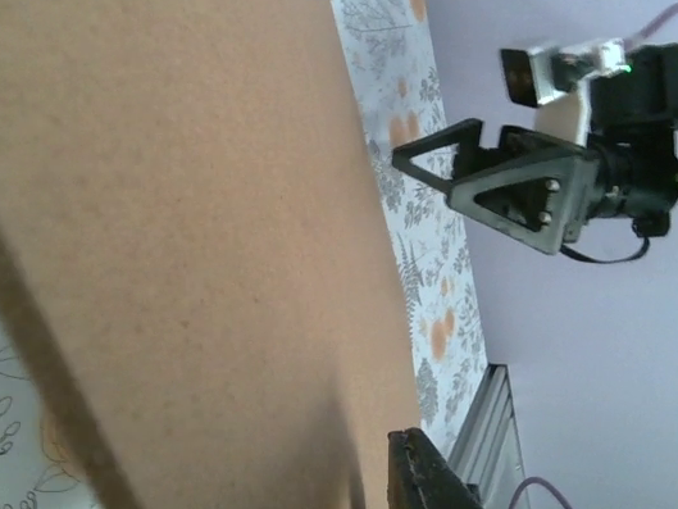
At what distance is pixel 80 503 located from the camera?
0.20 metres

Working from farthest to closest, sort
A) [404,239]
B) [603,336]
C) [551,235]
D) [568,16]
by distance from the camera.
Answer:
[603,336] > [568,16] > [404,239] > [551,235]

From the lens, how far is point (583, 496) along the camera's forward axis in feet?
2.53

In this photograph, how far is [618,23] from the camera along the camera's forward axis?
1.810ft

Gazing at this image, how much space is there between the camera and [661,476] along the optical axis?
71.6cm

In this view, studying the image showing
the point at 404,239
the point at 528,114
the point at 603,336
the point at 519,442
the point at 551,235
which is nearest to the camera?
the point at 551,235

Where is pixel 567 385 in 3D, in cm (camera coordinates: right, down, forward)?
(29.8, 17.0, 72.0)

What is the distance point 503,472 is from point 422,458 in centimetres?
69.8

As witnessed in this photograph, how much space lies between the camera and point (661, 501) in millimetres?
728

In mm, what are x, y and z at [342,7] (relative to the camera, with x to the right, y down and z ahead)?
(3, -183, 409)

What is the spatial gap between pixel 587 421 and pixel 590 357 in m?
0.10

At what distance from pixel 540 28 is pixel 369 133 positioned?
0.28m

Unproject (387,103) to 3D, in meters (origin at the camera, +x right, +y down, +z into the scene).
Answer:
(0.041, -0.128, 0.472)

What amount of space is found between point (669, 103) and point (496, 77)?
9.43 inches

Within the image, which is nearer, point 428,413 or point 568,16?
point 428,413

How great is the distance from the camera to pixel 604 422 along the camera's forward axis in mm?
720

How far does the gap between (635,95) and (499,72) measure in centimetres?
22.5

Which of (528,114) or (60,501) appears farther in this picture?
(528,114)

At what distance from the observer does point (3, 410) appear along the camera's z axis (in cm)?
17.5

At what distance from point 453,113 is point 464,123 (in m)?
0.21

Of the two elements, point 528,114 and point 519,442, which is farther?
point 519,442

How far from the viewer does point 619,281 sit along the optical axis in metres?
0.64

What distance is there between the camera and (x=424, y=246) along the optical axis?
52.6 centimetres
